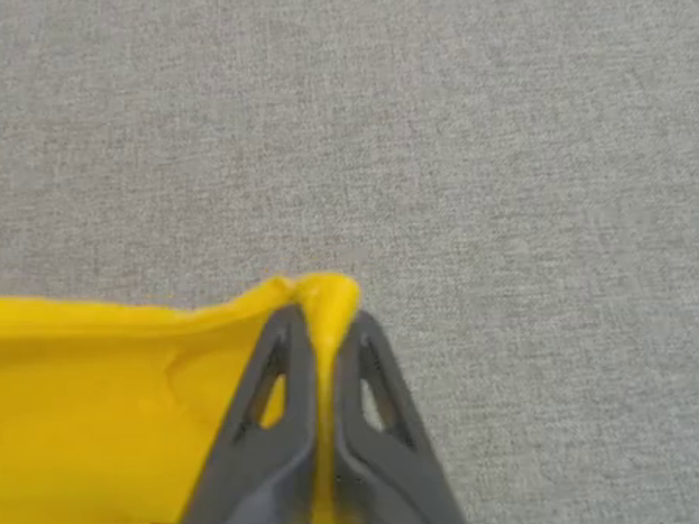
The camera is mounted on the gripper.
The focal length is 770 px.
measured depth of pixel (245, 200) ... 8.6 inches.
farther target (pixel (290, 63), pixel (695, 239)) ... Pixel (290, 63).
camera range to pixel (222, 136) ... 9.1 inches.
